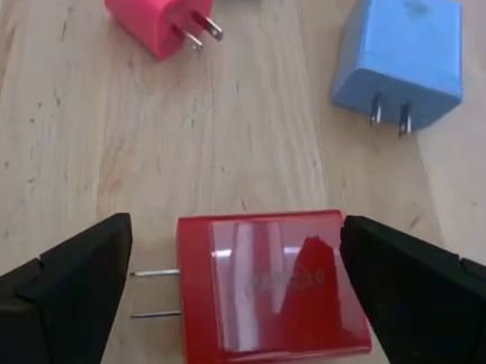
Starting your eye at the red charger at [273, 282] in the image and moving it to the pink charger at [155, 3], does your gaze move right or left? left
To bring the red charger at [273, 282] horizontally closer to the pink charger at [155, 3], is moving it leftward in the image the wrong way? no
